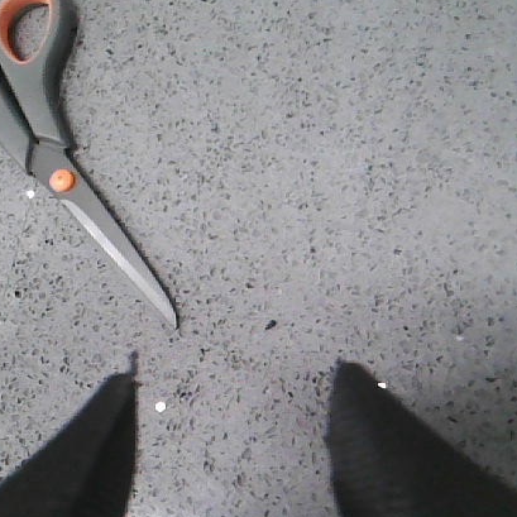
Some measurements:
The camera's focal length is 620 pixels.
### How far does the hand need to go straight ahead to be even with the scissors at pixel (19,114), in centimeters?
approximately 18.2 centimeters

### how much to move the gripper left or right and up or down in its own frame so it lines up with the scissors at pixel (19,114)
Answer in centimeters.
9.4 centimeters to the left, 2.9 centimeters up

